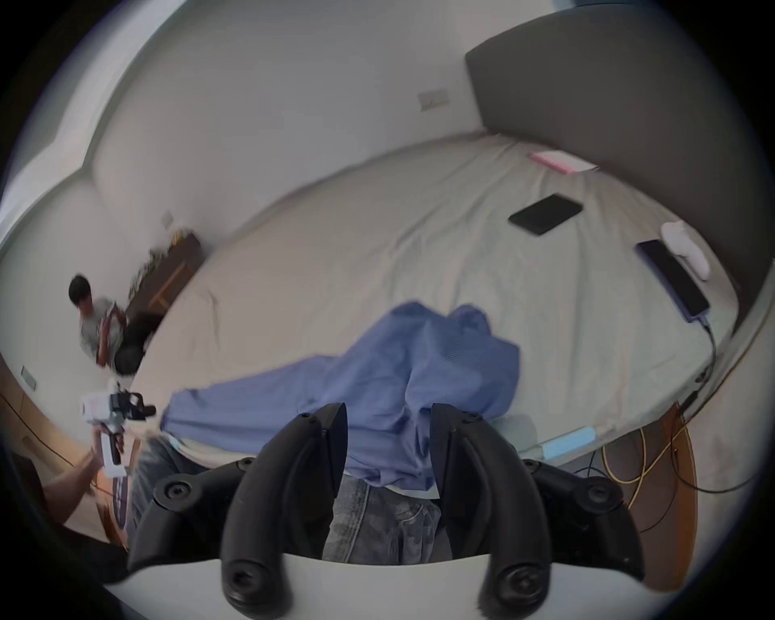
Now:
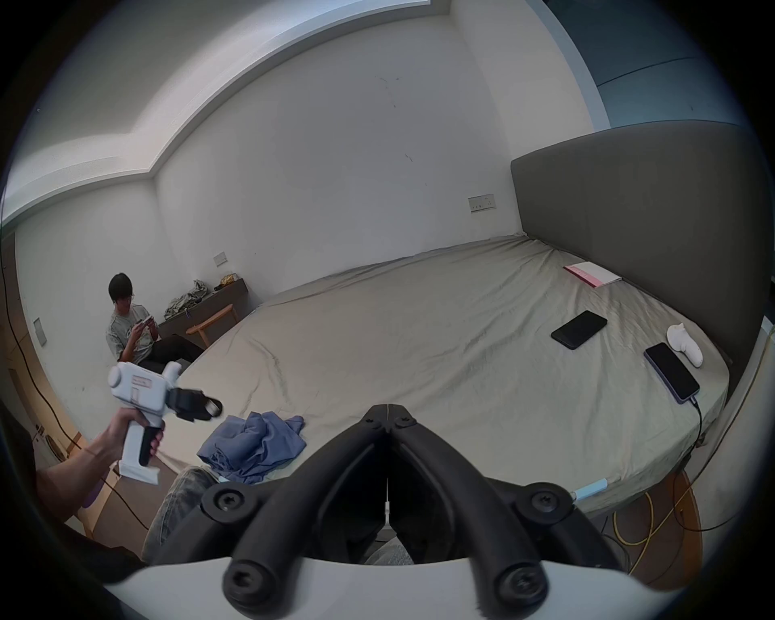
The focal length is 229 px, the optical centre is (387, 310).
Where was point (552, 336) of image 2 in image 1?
[510, 220]
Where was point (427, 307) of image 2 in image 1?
[363, 207]
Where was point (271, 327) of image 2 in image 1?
[218, 269]
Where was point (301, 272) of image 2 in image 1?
[247, 206]
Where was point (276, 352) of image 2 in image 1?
[218, 293]
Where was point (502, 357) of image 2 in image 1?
[441, 248]
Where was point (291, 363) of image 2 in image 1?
[228, 300]
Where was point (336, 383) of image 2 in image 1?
[260, 309]
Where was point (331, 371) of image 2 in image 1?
[259, 298]
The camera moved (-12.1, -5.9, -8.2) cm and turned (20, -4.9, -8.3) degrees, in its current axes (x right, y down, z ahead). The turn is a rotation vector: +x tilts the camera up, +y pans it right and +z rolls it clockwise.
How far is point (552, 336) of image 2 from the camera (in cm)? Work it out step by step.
Match in image 1: (510, 220)
Lens distortion: too large to triangulate
Depth: about 44.6 cm
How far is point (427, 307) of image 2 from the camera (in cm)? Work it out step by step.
Match in image 1: (363, 207)
Lens distortion: small
Corrected for the turn = (363, 207) rotated by (-20, 4.9, 8.3) degrees = (392, 292)
Shift in x = 392 - 427 = -35 px
Pixels from centre = 392 - 387 = 5 px
Depth = (focal length * move right - pixels from centre * move ahead) / shift = (229 * (-12.1) - 5 * (-8.2)) / (-35) = (-2770.9 - (-41)) / (-35) = -2729.9 / (-35) = 78.0 cm
